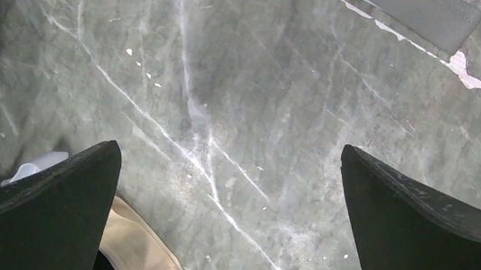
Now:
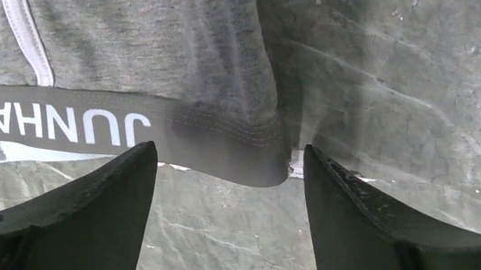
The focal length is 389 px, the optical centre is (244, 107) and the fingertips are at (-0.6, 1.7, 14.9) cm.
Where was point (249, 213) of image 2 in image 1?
[403, 76]
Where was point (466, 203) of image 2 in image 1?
out of view
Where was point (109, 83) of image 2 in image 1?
out of view
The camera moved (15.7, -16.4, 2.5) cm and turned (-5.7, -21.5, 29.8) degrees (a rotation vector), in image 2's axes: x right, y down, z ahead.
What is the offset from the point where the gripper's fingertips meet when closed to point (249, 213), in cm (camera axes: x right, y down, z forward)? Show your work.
Match in image 1: (403, 76)
Lens distortion: small
Corrected for the turn = (403, 76) rotated by (5.7, 21.5, -29.8) degrees = (551, -117)
Shift in y = -117 − 213 = -330 px
Pixels from centre = -117 − 107 = -224 px
Depth = (focal length × move down − pixels from centre × move ahead) ÷ shift = (389 × (-16.4) − (-224) × 2.5) ÷ (-330) = (-6379.6 − (-560)) ÷ (-330) = -5819.6 ÷ (-330) = 17.6 cm
Right of the camera = (x − centre x) × depth ÷ focal length = (249 − 244) × 17.6 ÷ 389 = 0.2 cm
Down from the camera = (y − centre y) × depth ÷ focal length = (213 − 107) × 17.6 ÷ 389 = 4.8 cm
From the fingertips = (right, down, depth) − fingertips = (0.2, 4.8, 17.6) − (-0.6, 1.7, 14.9) = (0.8, 3.1, 2.7) cm
Between the fingers? no
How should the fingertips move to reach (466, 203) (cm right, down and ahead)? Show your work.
Match in image 1: out of view, so can't triangulate
Estimated depth ≈ 14.5 cm
Right of the camera = (x − centre x) × depth ÷ focal length = (466 − 244) × 14.5 ÷ 389 = 8.3 cm
Down from the camera = (y − centre y) × depth ÷ focal length = (203 − 107) × 14.5 ÷ 389 = 3.6 cm
From the fingertips = (right, down, depth) − fingertips = (8.3, 3.6, 14.5) − (-0.6, 1.7, 14.9) = (8.9, 1.9, -0.4) cm
Between the fingers? no
